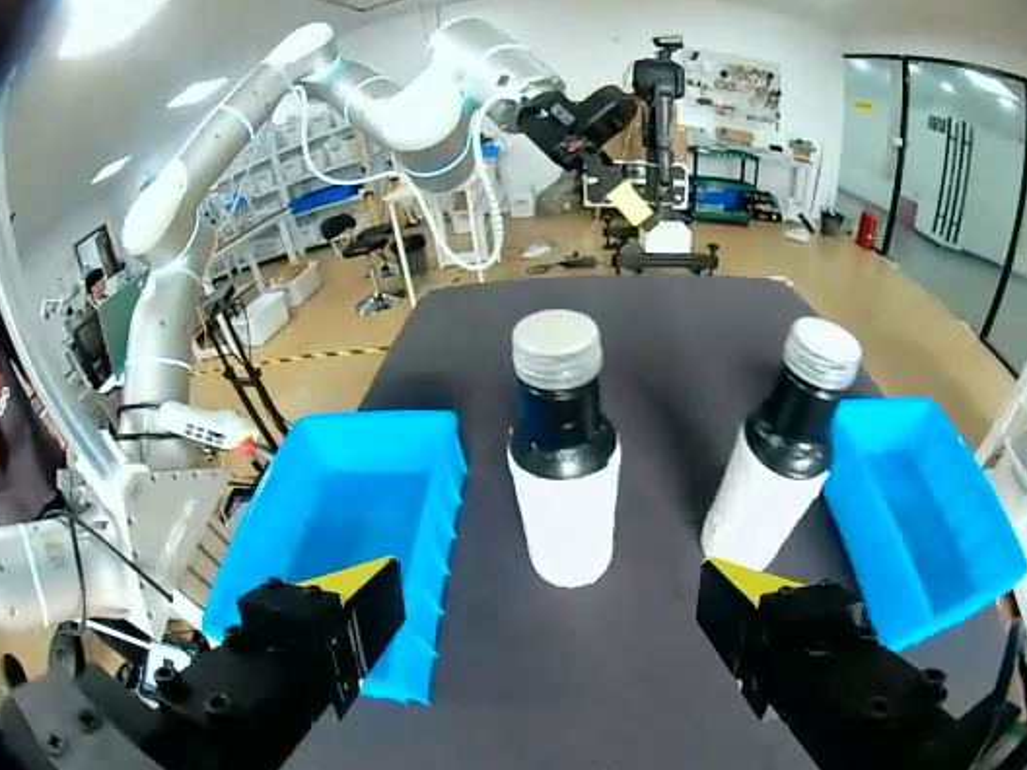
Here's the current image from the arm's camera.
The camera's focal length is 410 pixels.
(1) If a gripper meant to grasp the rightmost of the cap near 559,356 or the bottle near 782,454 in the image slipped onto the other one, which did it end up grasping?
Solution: The cap
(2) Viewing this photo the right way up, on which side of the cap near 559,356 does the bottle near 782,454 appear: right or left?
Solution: Right
